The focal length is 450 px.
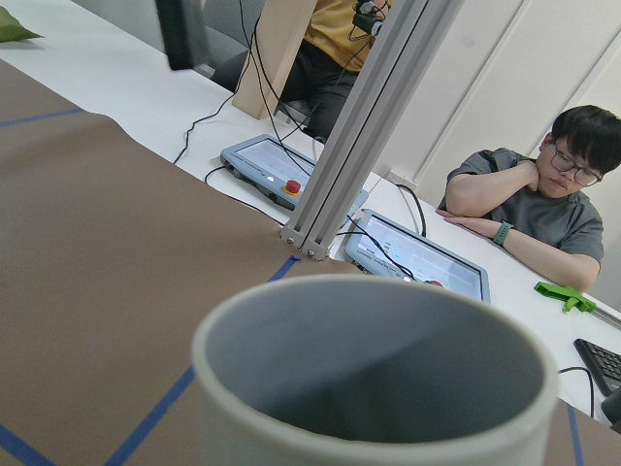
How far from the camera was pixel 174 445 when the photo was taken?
332 mm

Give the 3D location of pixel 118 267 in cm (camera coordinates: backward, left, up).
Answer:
(-45.2, 19.4, -3.6)

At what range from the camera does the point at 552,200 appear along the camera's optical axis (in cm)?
129.2

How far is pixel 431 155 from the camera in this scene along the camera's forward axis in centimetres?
238.2

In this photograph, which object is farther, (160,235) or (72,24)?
(72,24)

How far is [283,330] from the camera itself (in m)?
0.140

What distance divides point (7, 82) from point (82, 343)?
0.491m

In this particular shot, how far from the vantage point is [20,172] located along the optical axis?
508mm

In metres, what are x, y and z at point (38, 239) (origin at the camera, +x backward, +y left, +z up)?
(-0.438, 0.267, -0.008)

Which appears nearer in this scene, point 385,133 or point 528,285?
point 385,133

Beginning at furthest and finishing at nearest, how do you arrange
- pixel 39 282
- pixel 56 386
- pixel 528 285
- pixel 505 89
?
1. pixel 505 89
2. pixel 528 285
3. pixel 39 282
4. pixel 56 386

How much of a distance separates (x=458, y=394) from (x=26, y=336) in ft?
1.146

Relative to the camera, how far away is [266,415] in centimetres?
14.0

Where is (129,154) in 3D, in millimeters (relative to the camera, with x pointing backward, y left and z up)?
(-627, 255, 107)

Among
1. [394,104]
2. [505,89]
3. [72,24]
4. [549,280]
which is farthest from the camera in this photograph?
[505,89]

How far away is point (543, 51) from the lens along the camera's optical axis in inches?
80.54

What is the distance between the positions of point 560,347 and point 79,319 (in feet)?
2.911

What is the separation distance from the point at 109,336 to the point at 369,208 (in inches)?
30.19

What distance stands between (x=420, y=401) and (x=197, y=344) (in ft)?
0.240

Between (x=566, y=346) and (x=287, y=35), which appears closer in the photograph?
(x=566, y=346)

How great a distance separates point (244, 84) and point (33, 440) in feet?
3.467

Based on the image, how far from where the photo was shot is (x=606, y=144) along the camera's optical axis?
3.715 ft

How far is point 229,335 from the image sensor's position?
125mm
